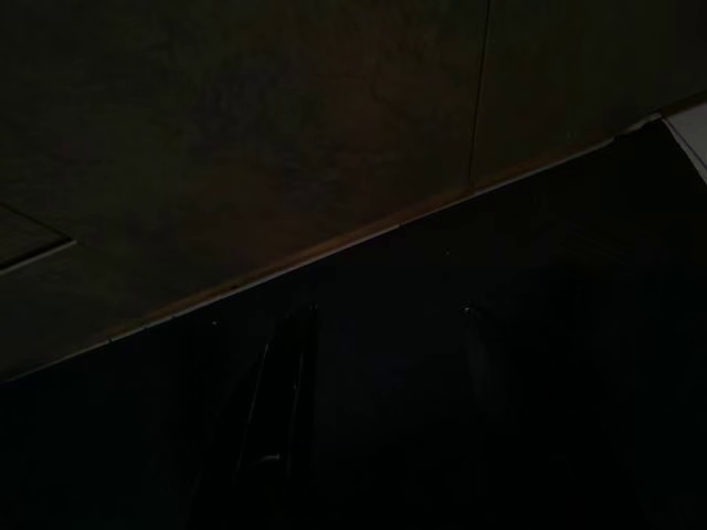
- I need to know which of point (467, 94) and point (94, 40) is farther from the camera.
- point (467, 94)
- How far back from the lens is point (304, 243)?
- 65 centimetres
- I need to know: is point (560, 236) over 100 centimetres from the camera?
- no
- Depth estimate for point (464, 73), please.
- 44 centimetres
